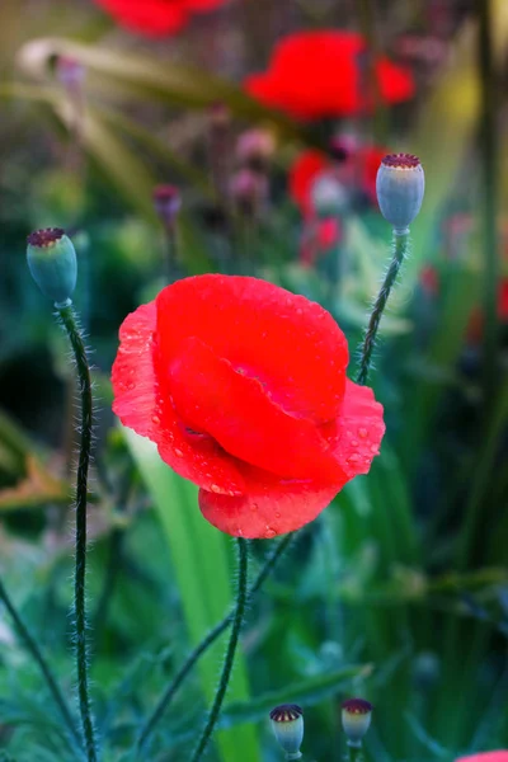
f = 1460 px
the depth at the red poppy flower located at (247, 400)?
A) 1100 mm
B) 725 mm
C) 315 mm
D) 478 mm
C) 315 mm
How much distance separates the camera from the seed pod located at (400, 189)?
A) 194 mm
B) 318 mm
B) 318 mm
Can you measure the seed pod located at (400, 189) to the hairy flower stem located at (208, 644)?
A) 253 mm
B) 121 mm
C) 175 mm
D) 365 mm
B) 121 mm
What distance is there between the surface at (236, 445) and the red poppy flower located at (247, 400)? Roughly is fine.
10 mm
So how far away from us is the hairy flower stem located at (208, 644) in this picture?
A) 357 mm
B) 523 mm
A) 357 mm
What is the depth value of the surface at (236, 445)?
A) 621 mm
B) 443 mm
C) 316 mm
D) 870 mm
C) 316 mm
Say the depth of the surface at (321, 347).
A) 1243 mm
B) 331 mm
C) 641 mm
B) 331 mm
Checking: how far is the surface at (292, 305) from my camera right now?
A) 667 mm
B) 170 mm
C) 336 mm
C) 336 mm
